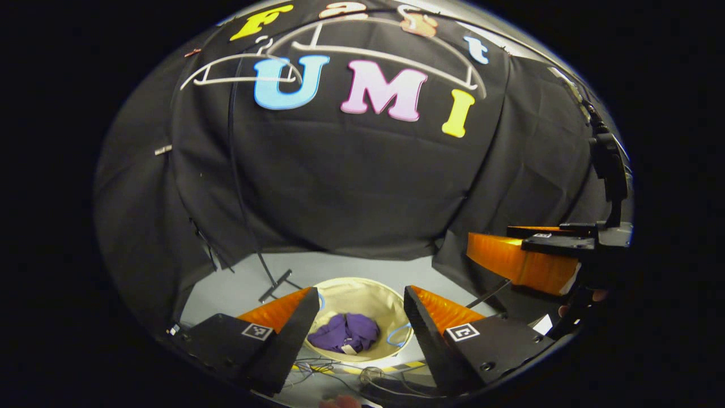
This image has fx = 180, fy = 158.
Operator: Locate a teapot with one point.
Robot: can't see any teapot
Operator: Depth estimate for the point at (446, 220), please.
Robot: approx. 119.2 centimetres
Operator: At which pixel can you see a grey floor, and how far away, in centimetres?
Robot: (238, 280), 86.4 centimetres
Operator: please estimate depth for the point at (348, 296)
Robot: approx. 64.0 centimetres
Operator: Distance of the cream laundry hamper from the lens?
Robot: approx. 63.5 centimetres
